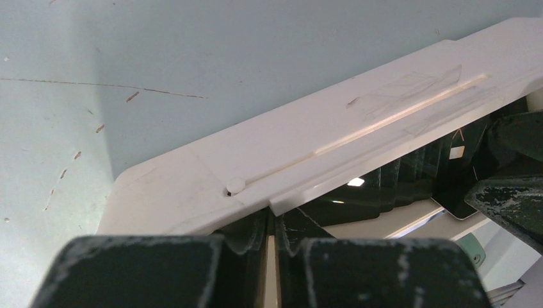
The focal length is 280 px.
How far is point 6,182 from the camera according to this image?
0.111 m

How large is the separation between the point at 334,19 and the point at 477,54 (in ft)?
0.239

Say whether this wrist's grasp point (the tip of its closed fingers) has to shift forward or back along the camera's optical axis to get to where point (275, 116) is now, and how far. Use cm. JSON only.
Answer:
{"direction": "back", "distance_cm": 2.1}

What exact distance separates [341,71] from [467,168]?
0.333 ft

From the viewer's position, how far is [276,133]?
4.60 inches

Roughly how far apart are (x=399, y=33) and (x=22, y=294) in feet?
0.783

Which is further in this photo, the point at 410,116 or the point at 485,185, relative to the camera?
the point at 485,185

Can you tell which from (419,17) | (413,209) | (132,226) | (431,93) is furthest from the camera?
(413,209)

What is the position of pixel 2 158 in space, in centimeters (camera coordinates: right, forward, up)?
(-10.5, 10.6, -0.2)

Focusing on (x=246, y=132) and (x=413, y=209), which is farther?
(x=413, y=209)

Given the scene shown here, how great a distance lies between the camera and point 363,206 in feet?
0.533

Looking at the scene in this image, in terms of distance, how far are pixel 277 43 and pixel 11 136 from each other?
11.2 cm

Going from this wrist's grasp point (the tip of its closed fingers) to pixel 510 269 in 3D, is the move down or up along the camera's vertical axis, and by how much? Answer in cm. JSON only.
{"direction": "down", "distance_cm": 19.7}

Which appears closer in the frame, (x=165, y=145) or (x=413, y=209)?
(x=165, y=145)

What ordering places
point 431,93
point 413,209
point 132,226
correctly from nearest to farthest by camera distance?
point 132,226, point 431,93, point 413,209

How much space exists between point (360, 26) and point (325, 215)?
0.104 m

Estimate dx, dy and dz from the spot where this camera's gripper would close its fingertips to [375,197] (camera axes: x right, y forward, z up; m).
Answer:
(0.061, 0.011, -0.006)

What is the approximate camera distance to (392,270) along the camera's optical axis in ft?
0.104

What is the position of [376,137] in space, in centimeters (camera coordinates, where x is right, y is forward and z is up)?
(3.7, 10.0, 0.6)

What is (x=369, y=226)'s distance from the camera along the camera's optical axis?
0.164m

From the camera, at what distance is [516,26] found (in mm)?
151

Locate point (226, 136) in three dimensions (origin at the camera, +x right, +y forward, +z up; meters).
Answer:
(-0.021, 0.126, 0.008)

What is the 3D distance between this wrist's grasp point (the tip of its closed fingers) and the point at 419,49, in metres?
0.112

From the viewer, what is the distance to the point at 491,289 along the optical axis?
1.767 ft

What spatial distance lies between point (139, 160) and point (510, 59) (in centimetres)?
17.4

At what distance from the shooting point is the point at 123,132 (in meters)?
0.118

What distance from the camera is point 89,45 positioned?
98mm
